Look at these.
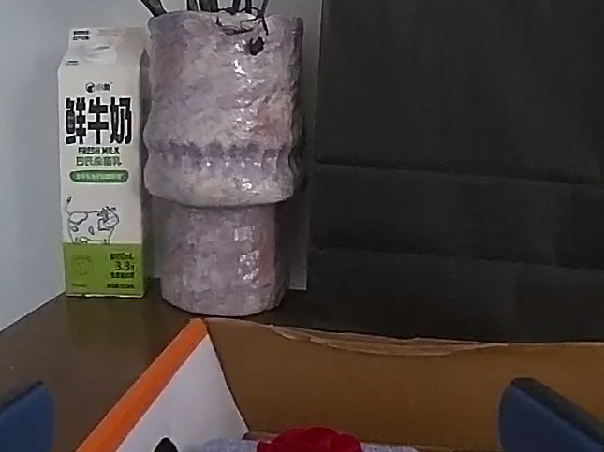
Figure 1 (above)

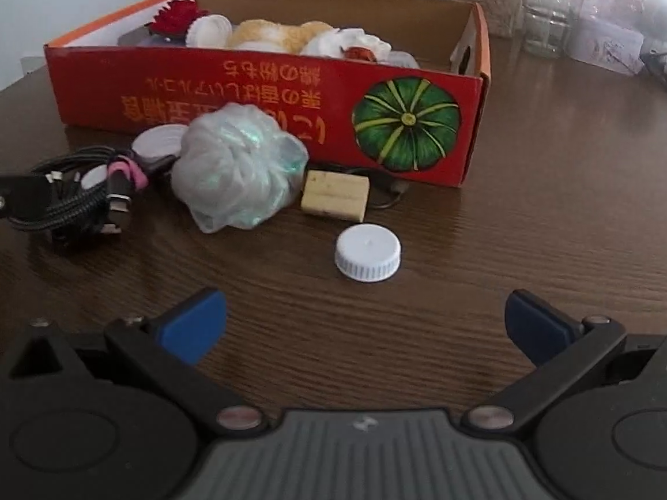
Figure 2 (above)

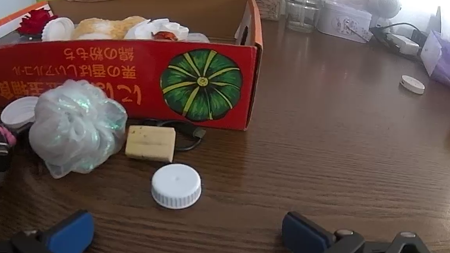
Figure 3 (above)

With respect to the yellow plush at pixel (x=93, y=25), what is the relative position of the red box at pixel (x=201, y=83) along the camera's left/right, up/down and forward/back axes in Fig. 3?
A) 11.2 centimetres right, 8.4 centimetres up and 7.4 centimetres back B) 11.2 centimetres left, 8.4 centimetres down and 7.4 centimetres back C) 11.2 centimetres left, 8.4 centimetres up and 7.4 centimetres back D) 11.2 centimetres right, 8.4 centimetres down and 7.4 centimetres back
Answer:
D
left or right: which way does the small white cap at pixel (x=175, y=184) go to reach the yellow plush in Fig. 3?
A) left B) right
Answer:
A
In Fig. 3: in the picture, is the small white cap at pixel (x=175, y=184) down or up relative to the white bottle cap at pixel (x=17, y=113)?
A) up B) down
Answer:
B
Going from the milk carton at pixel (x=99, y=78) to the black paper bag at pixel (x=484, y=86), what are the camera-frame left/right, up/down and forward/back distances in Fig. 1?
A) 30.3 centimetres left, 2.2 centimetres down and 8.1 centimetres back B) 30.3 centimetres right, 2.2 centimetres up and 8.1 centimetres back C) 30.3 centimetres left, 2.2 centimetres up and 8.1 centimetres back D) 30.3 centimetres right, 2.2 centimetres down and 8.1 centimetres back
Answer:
D
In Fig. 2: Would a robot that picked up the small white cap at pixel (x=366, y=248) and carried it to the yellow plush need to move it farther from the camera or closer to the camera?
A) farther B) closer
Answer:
A
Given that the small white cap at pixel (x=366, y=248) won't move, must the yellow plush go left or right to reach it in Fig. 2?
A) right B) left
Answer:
A
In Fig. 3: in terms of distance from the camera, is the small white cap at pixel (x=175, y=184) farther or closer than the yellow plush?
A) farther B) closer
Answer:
B
